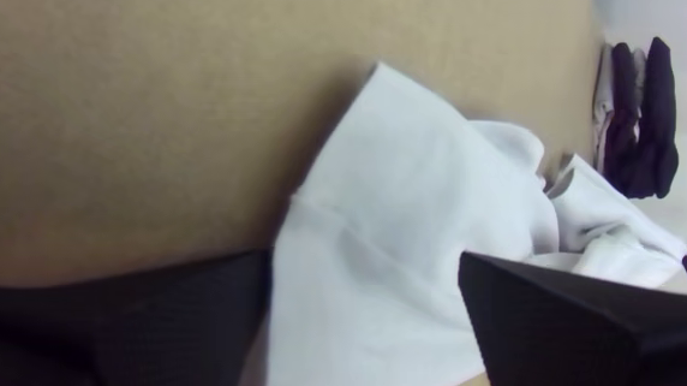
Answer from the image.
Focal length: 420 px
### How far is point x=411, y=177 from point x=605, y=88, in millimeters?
586 millimeters

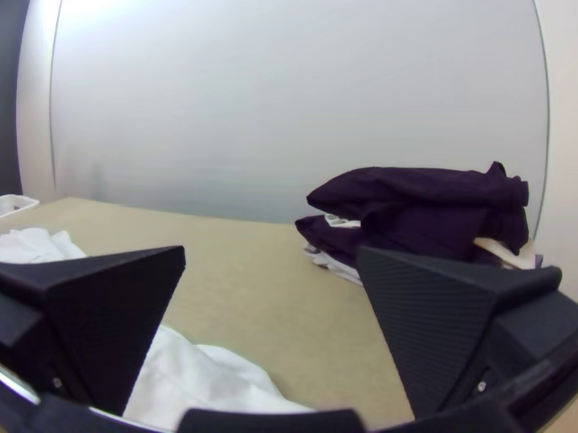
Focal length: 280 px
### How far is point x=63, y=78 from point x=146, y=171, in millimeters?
675 millimeters

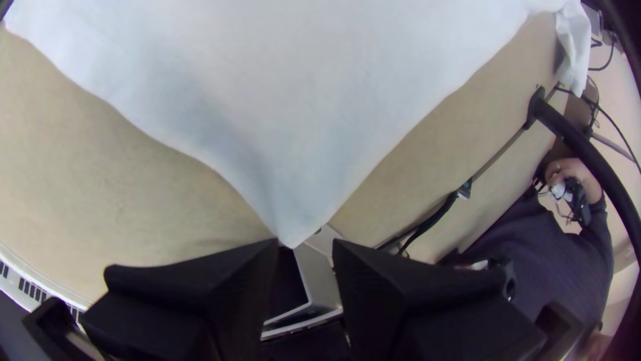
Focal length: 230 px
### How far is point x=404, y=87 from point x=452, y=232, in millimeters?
303 millimeters

